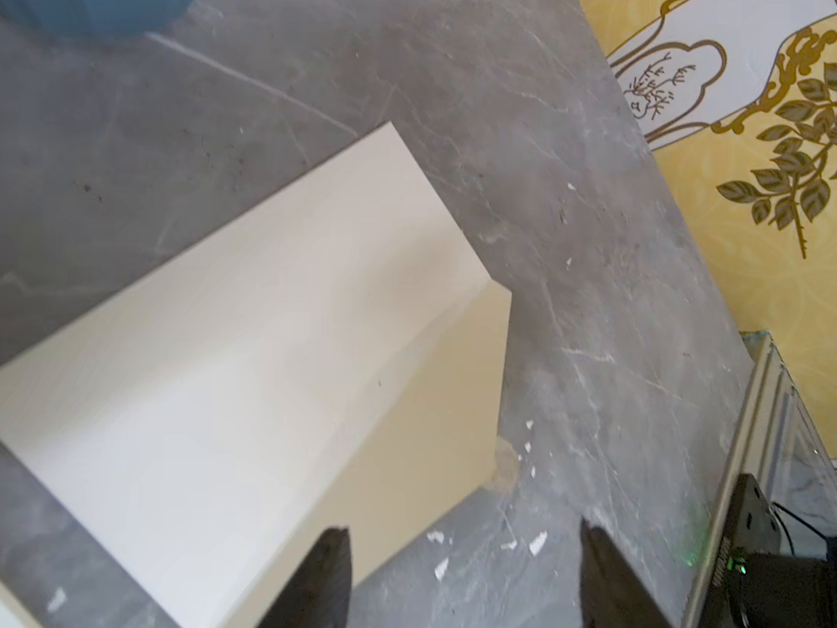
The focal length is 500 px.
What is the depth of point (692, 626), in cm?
35.7
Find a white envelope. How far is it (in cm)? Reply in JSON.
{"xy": [269, 398], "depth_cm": 21.3}
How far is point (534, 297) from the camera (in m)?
0.351
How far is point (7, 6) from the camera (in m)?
0.179
